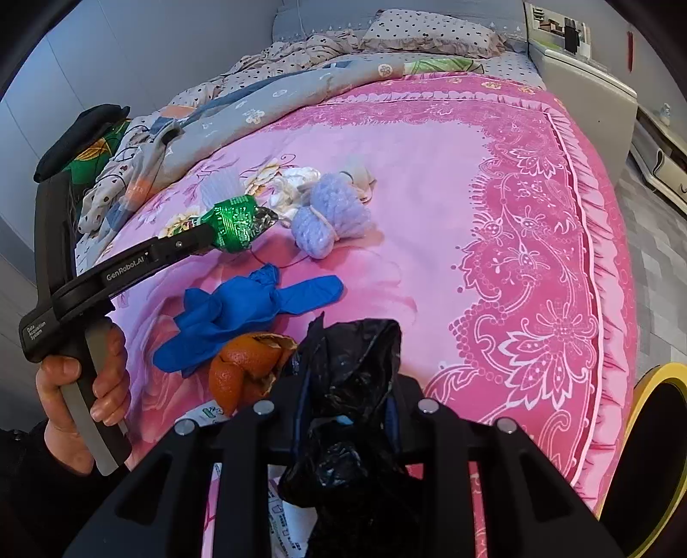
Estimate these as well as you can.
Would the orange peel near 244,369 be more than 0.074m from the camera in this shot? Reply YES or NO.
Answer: YES.
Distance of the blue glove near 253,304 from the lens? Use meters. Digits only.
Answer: 0.183
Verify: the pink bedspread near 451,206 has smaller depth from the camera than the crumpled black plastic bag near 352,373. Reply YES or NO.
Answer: NO.
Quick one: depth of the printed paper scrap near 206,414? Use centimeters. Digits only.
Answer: 15.2
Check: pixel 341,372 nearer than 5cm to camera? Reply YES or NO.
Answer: NO.
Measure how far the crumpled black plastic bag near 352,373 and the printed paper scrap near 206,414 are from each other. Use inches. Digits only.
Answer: 5.2
